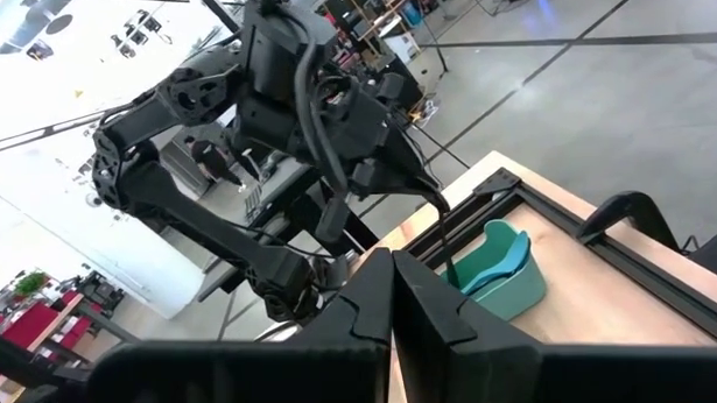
- Could you estimate how much farther the spot at (245, 312) is from the camera than the spot at (555, 136)?
- 0.98 meters
- Hey, which is nearer the camera, the spot at (53, 251) or the spot at (531, 315)?
- the spot at (531, 315)
- What depth would a depth sensor at the camera report for the spot at (450, 99)?
- 3.56 meters
- depth of the spot at (143, 284)
- 3.68 meters
- Between the spot at (96, 217) and the spot at (555, 136), what's the distance?
- 3.86 meters
